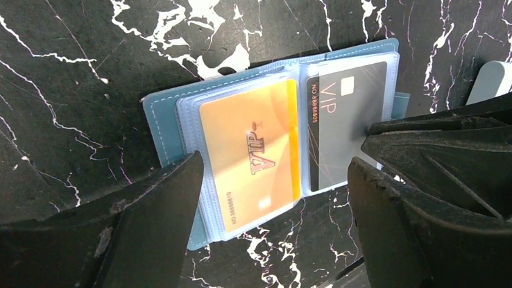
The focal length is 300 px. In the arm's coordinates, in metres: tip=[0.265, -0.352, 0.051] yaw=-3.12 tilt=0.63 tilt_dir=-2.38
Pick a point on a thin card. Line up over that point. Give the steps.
Thin card: at (249, 119)
Spot straight below the gripper: (257, 143)
Offset right in the image ≈ -0.004 m
Offset up in the image ≈ 0.015 m
Image right, in the arm's axes = (cos(yaw), sin(yaw)) = (cos(-3.12), sin(-3.12)) = (-1.000, -0.022)
Image up, in the arm's axes = (-sin(yaw), cos(yaw)) = (0.022, -1.000)
Move = offset right * image right + offset up * image up = -0.004 * (-1.000, -0.022) + 0.015 * (0.022, -1.000) = (0.004, -0.015) m
Target = tip + move = (0.265, -0.352) + (0.004, -0.015) = (0.269, -0.367) m
Distance to move = sqrt(0.004^2 + (-0.015)^2) = 0.016 m
Lined up before moving (within 0.02 m)? 0.016 < 0.02, so yes
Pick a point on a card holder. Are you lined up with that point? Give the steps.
Card holder: at (163, 116)
Spot straight below the gripper: (257, 143)
Offset right in the image ≈ -0.044 m
Offset up in the image ≈ 0.023 m
Image right, in the arm's axes = (cos(yaw), sin(yaw)) = (cos(-3.12), sin(-3.12)) = (-1.000, -0.022)
Image up, in the arm's axes = (-sin(yaw), cos(yaw)) = (0.022, -1.000)
Move = offset right * image right + offset up * image up = -0.044 * (-1.000, -0.022) + 0.023 * (0.022, -1.000) = (0.045, -0.022) m
Target = tip + move = (0.265, -0.352) + (0.045, -0.022) = (0.310, -0.374) m
Distance to move = sqrt(0.045^2 + (-0.022)^2) = 0.050 m
Lined up (within 0.02 m)? 0.050 >= 0.02, so no
